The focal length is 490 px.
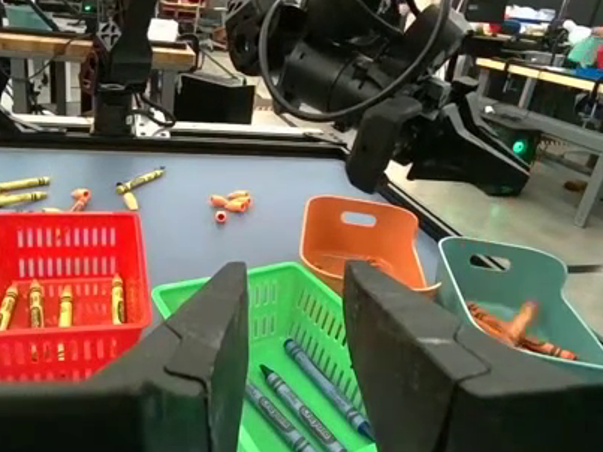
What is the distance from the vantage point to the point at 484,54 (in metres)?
3.722

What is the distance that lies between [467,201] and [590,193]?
76.0 centimetres

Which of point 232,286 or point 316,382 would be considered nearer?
point 232,286

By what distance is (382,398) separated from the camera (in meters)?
0.087

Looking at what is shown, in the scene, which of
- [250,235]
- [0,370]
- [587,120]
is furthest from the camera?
[587,120]

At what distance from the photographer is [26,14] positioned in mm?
1876

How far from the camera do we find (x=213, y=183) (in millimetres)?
632

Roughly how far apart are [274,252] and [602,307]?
8.337 feet

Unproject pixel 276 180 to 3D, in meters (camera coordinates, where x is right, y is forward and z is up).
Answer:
(-0.038, 0.680, 0.064)

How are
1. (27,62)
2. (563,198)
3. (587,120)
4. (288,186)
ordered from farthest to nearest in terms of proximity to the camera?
(563,198) > (587,120) > (27,62) > (288,186)

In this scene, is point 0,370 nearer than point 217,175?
Yes

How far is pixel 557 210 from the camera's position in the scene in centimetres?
377.9

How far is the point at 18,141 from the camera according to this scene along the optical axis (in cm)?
64.9

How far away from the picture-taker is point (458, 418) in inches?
2.46

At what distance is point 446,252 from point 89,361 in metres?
0.300

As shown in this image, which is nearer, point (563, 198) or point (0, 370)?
point (0, 370)

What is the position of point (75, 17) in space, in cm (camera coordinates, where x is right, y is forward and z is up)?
(-105.4, 212.5, 97.5)

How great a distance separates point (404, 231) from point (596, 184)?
3500mm

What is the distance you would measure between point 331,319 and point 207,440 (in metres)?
0.264

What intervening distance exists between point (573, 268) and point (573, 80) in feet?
4.082

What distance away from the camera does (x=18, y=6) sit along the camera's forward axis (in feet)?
6.198

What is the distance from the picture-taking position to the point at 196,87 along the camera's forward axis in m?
2.240

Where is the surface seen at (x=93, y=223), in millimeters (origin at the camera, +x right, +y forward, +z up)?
(-167, 373, 2)
